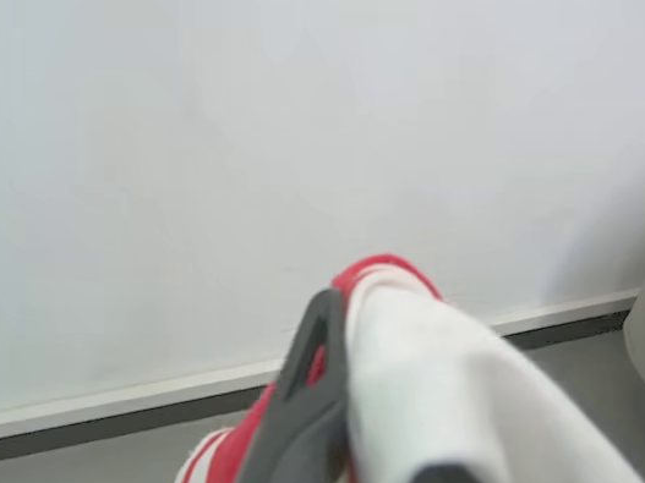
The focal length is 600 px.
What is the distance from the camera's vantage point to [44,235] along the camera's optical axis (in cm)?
50.2

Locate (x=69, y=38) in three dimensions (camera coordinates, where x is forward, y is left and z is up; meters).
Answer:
(0.417, 0.174, 0.140)

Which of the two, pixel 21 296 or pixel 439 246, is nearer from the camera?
pixel 21 296

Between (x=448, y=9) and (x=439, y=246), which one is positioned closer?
(x=448, y=9)

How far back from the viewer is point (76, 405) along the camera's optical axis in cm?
61.7

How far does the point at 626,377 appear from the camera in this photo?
0.740 m

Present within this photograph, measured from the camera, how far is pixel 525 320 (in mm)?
732

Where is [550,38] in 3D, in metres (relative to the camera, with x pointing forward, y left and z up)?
(0.515, -0.198, 0.176)

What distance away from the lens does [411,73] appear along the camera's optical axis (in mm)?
501

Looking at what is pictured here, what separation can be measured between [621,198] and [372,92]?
13.53 inches

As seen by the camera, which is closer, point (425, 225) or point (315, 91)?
point (315, 91)

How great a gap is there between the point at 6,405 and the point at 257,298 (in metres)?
0.275

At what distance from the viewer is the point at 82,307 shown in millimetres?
556

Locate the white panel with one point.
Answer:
(462,405)

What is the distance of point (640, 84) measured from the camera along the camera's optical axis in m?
0.571

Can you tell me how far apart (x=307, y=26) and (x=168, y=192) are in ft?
0.584

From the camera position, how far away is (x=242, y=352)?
2.127 feet

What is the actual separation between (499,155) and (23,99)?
1.354ft
